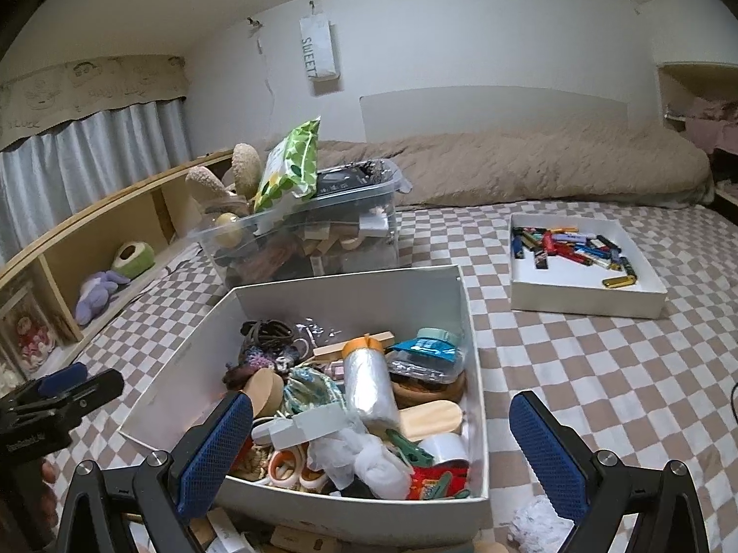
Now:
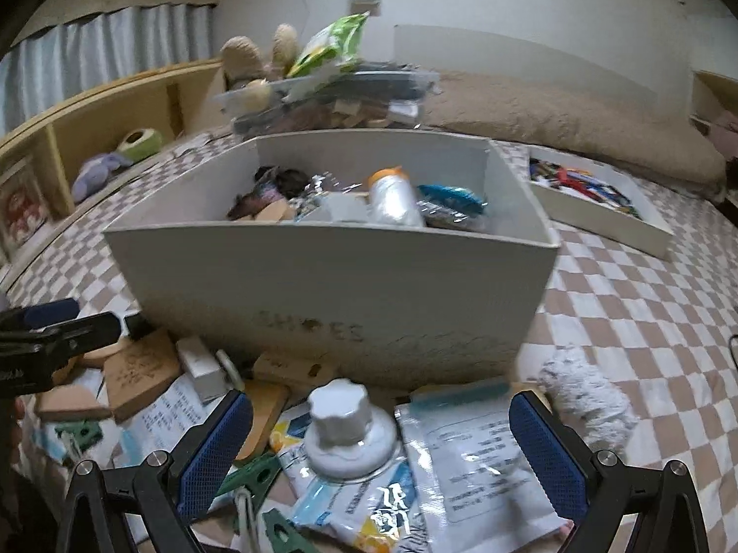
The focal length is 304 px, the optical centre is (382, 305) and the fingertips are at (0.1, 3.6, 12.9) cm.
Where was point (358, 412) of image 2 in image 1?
out of view
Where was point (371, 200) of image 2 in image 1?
[346, 387]
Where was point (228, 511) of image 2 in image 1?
out of view
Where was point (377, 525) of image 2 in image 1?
out of view
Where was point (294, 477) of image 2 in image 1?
out of view
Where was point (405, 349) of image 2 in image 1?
[383, 536]
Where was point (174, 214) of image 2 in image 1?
[175, 392]
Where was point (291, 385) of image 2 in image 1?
out of view
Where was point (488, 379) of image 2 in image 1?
[455, 546]
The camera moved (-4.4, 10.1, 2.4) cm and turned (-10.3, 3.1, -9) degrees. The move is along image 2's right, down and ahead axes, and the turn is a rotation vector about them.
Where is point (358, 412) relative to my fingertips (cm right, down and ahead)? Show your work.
Match in image 1: out of view, so can't triangulate
Estimated depth ≈ 13.2 cm
Right of the camera ≈ -1.1 cm
Down from the camera ≈ 4.9 cm
From the fingertips = (right, down, depth) - fingertips = (-1.1, 4.9, 13.2) - (0.1, 3.6, 12.9) = (-1.2, 1.3, 0.3) cm
If I closed now, would that point be between the fingertips? maybe
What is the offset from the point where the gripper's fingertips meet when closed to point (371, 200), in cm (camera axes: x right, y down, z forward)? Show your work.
Match in image 1: (346, 387)
Lens distortion: small
Corrected for the turn = (346, 387) rotated by (10.3, -3.1, 9) degrees = (323, 323)
Shift in y = 323 - 200 = 123 px
Pixels from centre = 323 - 305 = 18 px
Depth = (focal length · move down - pixels from centre · move ahead) / shift = (304 · 10.1 - 18 · 2.4) / 123 = (3070.4 - 43.2) / 123 = 3027.2 / 123 = 24.6 cm
Right of the camera ≈ -0.9 cm
Down from the camera ≈ -8.9 cm
From the fingertips = (right, down, depth) - fingertips = (-0.9, -8.9, 24.6) - (0.1, 3.6, 12.9) = (-1.0, -12.5, 11.7) cm
If I closed now, would that point be between the fingertips? no
